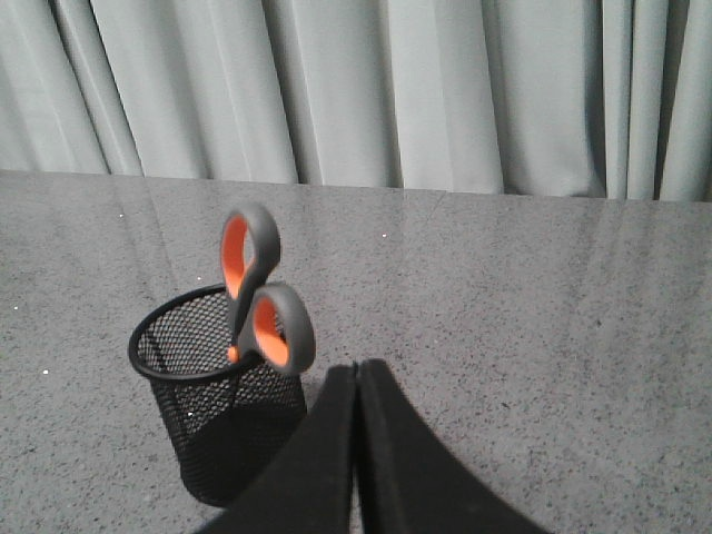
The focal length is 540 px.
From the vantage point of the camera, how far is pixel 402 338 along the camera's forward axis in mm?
426

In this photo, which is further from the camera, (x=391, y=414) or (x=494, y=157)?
(x=494, y=157)

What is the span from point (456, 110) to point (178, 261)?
36.0cm

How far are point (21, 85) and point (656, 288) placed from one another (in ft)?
3.088

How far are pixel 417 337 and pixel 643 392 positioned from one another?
0.514ft

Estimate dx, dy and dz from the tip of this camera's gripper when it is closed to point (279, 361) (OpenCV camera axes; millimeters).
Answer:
(-35, 14, 117)

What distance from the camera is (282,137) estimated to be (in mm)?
759

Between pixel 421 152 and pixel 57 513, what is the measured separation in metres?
0.534

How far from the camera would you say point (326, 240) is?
597mm

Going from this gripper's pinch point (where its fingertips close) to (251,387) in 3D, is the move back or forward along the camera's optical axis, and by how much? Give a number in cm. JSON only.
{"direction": "forward", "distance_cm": 15.5}

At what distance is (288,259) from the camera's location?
566 millimetres

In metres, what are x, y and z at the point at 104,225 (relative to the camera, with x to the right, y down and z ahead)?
(-0.326, -0.038, 0.700)

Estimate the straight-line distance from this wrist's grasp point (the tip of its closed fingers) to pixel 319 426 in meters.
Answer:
0.032

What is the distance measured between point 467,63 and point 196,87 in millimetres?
401

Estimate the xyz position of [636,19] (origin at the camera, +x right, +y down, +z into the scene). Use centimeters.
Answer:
(28.0, -23.8, 55.6)

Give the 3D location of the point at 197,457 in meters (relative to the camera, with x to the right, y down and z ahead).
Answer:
(-0.086, 0.107, 0.292)

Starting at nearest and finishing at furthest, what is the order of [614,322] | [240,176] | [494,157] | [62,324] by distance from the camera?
[614,322], [62,324], [494,157], [240,176]

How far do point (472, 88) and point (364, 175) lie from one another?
0.185 metres

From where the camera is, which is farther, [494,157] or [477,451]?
[494,157]

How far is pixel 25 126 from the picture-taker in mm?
920

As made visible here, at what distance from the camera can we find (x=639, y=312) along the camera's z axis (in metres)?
0.426

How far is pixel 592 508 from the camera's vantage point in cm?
28.2

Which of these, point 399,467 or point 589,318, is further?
point 589,318

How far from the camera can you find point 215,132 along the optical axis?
0.818m

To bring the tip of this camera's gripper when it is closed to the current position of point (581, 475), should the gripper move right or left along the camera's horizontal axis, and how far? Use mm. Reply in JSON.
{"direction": "right", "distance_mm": 120}

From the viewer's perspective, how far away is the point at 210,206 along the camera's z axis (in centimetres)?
72.3

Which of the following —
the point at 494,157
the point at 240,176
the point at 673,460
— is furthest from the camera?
the point at 240,176
